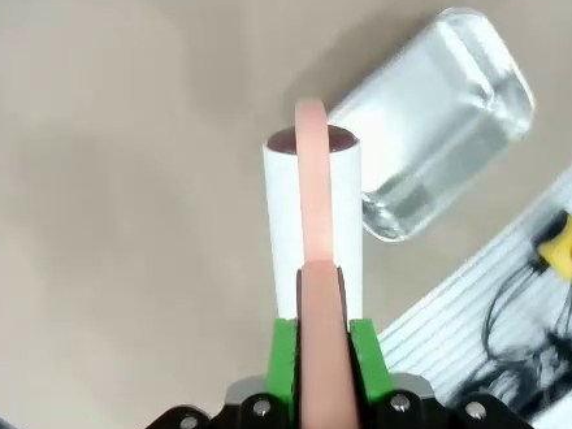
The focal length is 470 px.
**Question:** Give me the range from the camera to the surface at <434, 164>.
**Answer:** roughly 423mm

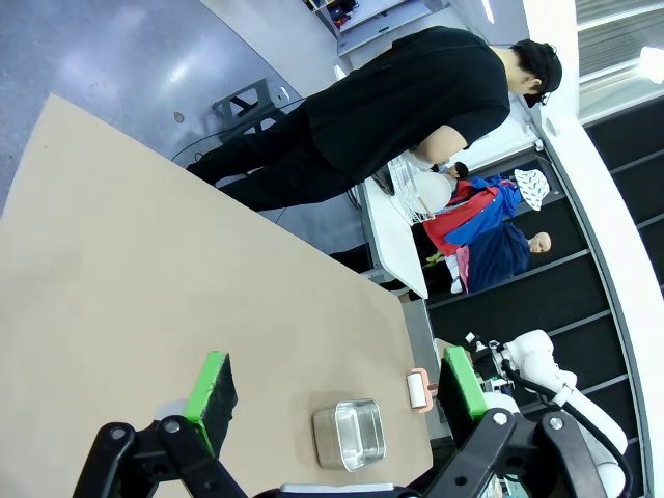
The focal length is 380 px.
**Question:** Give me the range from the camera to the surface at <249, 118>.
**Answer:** roughly 2061mm

